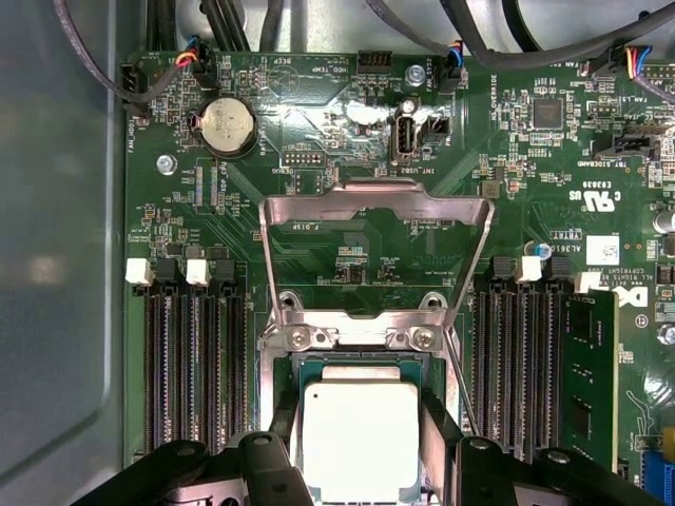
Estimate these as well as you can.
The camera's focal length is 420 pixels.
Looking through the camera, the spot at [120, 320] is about 15.6cm away.
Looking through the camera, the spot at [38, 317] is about 11.6cm away.
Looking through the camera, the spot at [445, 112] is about 16.0cm away.
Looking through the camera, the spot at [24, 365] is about 11.1cm away.
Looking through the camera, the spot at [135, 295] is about 14.4cm away.
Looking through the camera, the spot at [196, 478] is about 9.3cm away.
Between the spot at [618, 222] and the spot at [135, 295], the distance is 18.3cm.
